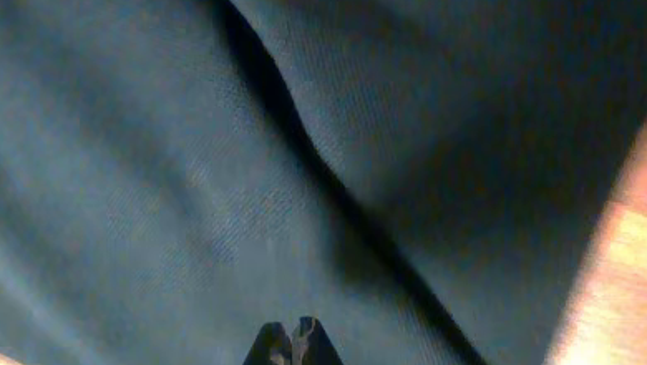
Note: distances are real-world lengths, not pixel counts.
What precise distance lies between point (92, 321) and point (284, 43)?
122 millimetres

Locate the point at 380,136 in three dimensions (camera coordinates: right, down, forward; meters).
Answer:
(0.014, -0.011, 0.134)

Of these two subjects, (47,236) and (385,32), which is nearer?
(385,32)

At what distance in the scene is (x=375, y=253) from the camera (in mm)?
142

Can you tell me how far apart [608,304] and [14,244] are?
18.7cm

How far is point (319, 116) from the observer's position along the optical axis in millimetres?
134

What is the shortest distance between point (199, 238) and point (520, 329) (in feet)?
0.29

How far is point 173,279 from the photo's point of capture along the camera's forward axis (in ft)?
0.55

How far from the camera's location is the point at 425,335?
0.473 feet

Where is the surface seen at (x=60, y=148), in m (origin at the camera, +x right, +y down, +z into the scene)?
(-0.084, -0.011, 0.166)

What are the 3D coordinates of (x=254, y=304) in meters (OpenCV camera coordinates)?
(-0.020, 0.035, 0.157)

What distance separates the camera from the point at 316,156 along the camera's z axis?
13.8 cm

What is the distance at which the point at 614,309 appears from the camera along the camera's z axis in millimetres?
139

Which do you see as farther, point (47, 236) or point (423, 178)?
point (47, 236)

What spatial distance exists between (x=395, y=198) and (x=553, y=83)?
0.147 ft

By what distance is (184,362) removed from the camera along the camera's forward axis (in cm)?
17.7

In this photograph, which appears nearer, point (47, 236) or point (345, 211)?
point (345, 211)

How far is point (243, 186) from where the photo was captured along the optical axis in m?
0.15

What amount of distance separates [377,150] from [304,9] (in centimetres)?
3.9

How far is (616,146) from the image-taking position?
0.12 m

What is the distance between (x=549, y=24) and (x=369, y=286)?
76 millimetres
